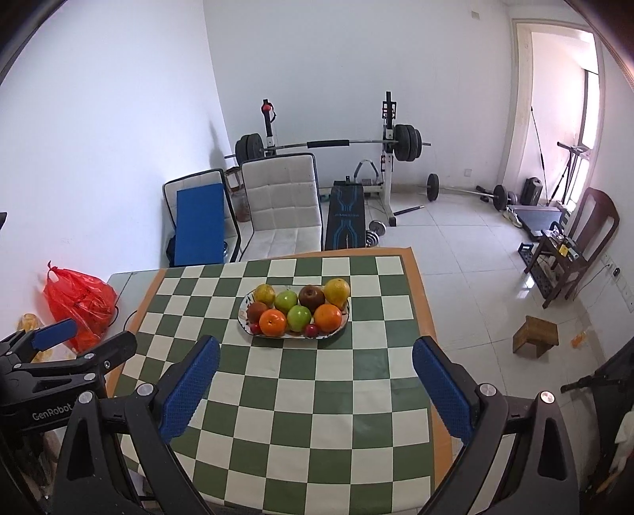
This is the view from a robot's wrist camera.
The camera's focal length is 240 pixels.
the spot at column 249, row 442 depth (from camera): 0.4 metres
depth of the spot at column 228, row 126: 2.0 metres
the spot at column 179, row 286–the spot at column 329, row 187 distance: 2.0 metres
depth at the spot at column 331, row 431: 0.4 metres
depth reading for the spot at column 302, row 193: 1.3 metres
the spot at column 410, row 97 vs the spot at column 329, row 187 nearer camera: the spot at column 410, row 97
